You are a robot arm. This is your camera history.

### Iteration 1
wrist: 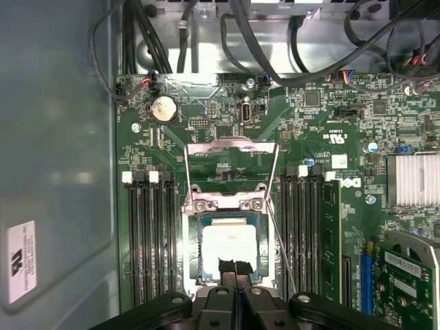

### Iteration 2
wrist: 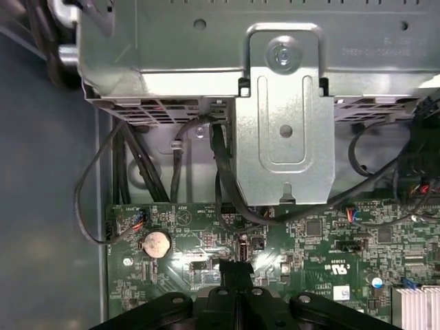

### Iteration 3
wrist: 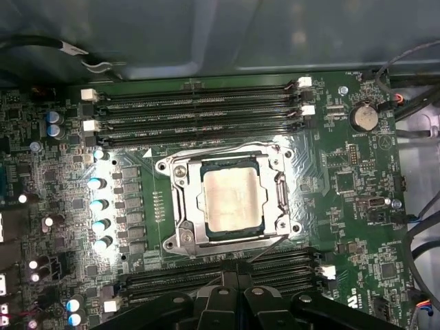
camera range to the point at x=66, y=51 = 0.148 metres
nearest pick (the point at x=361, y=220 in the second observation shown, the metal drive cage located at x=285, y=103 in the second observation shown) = the metal drive cage located at x=285, y=103 in the second observation shown
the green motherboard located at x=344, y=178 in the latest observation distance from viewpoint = 0.217 metres
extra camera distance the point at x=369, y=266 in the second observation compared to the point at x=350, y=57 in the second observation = 0.085 metres
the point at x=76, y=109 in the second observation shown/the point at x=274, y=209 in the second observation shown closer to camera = the point at x=76, y=109 in the second observation shown
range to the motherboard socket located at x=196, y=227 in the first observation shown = 0.225 metres
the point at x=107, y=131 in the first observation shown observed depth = 0.214 metres
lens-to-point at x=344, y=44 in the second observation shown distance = 0.134 metres
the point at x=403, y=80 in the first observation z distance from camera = 0.226 metres
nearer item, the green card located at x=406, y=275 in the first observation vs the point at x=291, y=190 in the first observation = the green card located at x=406, y=275 in the first observation
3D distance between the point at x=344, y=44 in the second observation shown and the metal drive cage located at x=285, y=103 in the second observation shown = 0.042 metres
